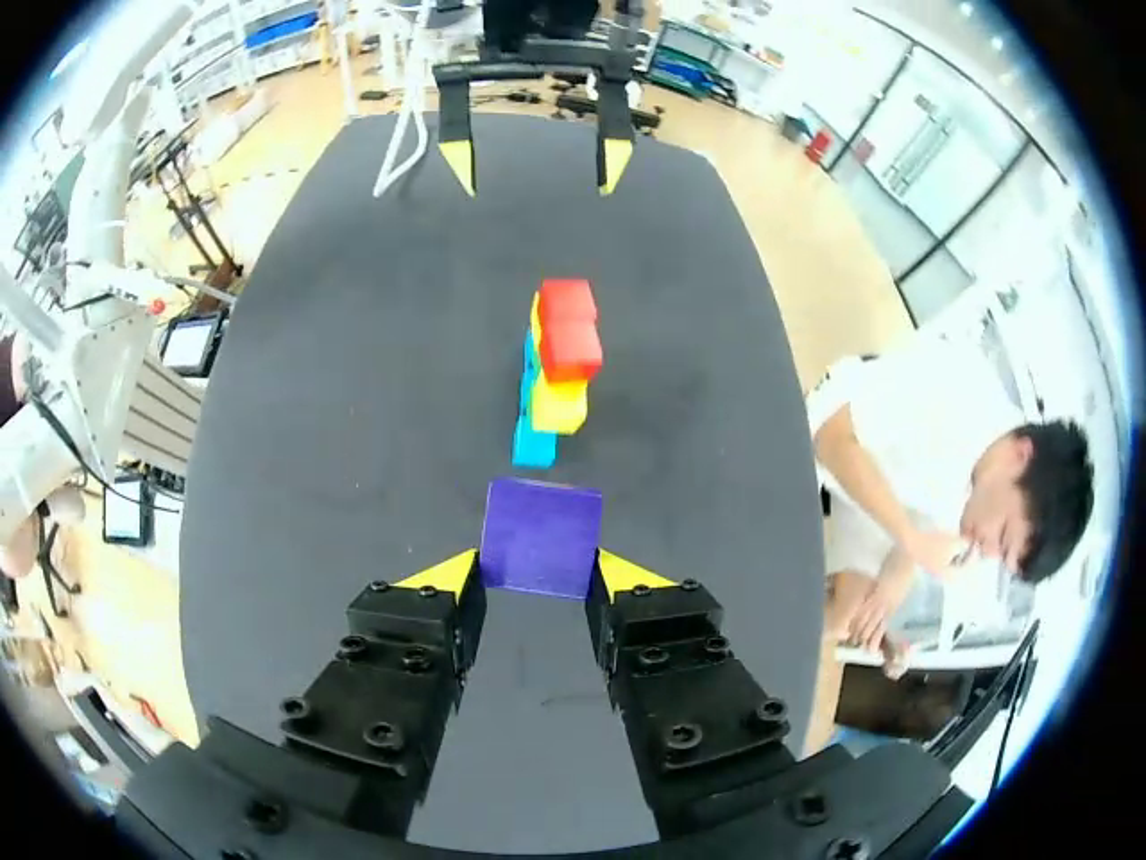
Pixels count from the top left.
### How wide do my fingers need to spread to hold the purple cube located at (541, 534)?
1.1 inches

### Camera distance of the purple cube located at (541, 534)?
3.5 inches

### Depth to the red cubes located at (570, 326), please.
8.8 inches

